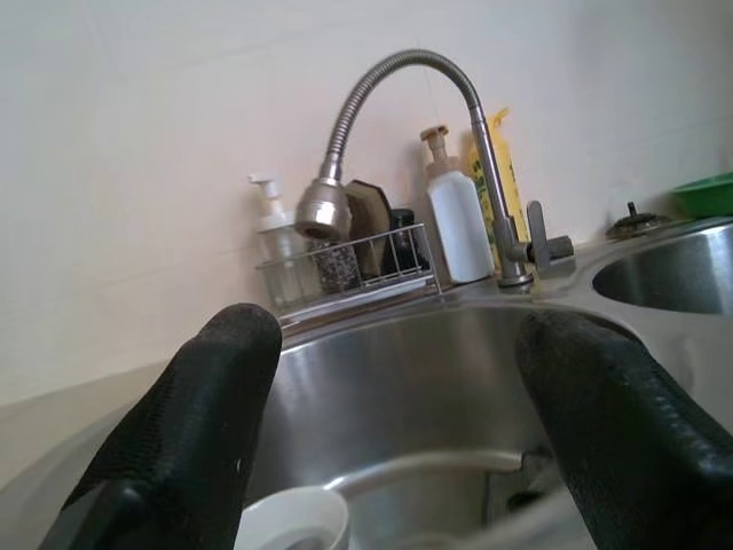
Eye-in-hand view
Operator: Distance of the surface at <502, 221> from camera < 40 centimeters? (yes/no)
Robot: no
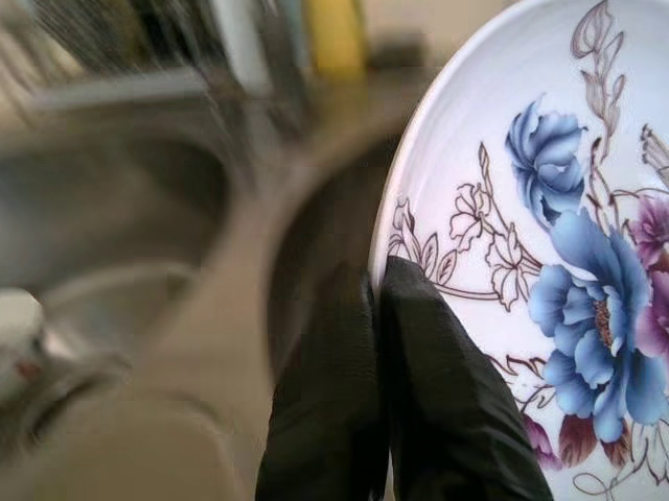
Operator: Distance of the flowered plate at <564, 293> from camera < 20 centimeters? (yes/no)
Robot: yes
